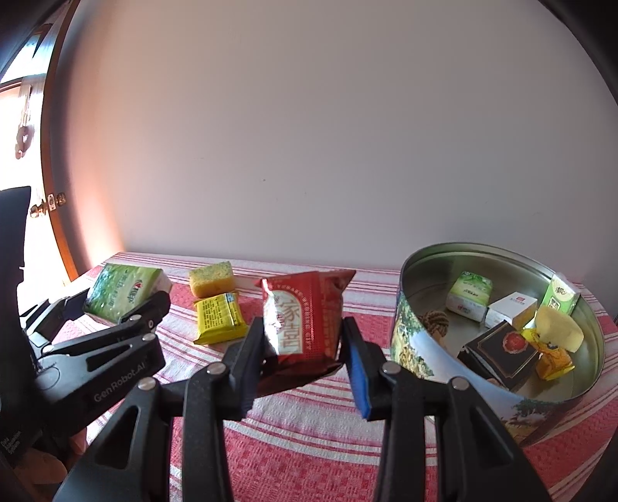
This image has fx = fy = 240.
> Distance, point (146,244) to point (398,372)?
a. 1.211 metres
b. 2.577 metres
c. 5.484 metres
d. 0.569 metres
d
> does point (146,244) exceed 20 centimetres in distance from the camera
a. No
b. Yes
b
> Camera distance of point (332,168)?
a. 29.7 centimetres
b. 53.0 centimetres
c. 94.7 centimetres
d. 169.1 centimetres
a
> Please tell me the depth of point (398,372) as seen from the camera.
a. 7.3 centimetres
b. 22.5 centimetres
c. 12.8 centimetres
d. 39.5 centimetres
a
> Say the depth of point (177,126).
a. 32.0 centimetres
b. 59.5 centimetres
a
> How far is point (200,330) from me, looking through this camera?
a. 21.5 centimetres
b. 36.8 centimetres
a
